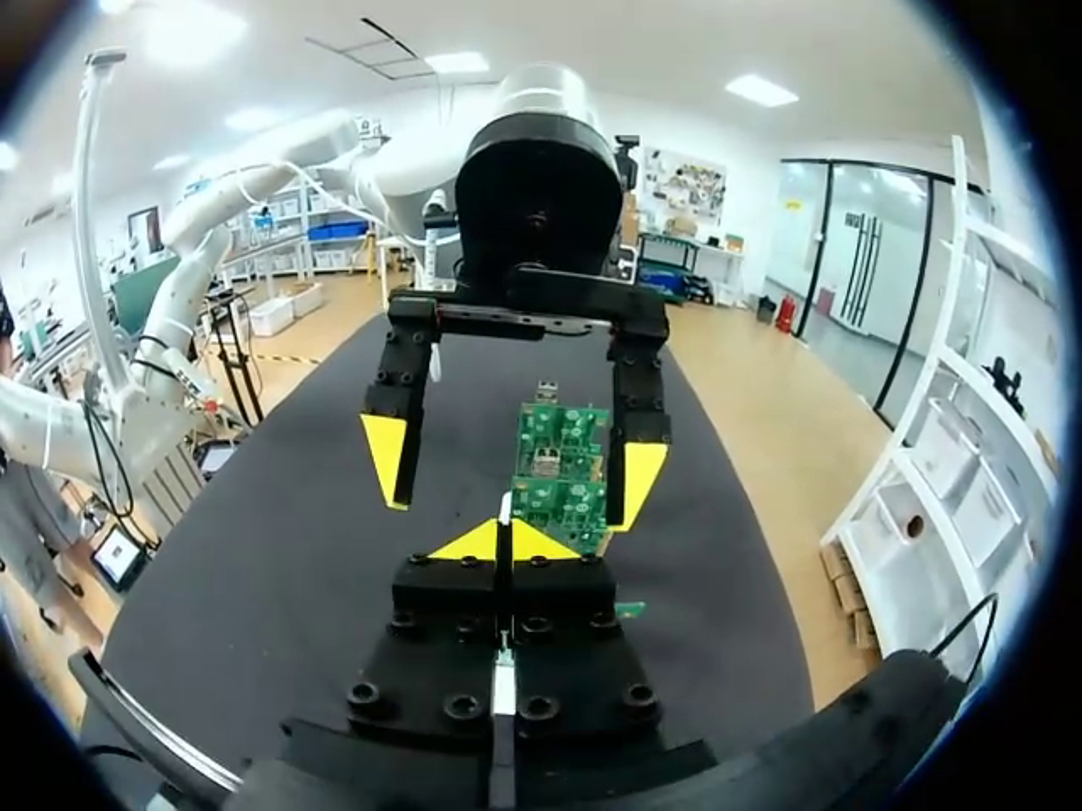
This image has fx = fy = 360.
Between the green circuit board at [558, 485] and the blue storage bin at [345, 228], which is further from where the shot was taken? The blue storage bin
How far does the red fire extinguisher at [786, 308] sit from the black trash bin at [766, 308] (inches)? 10.9 inches
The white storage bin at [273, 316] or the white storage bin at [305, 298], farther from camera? The white storage bin at [305, 298]
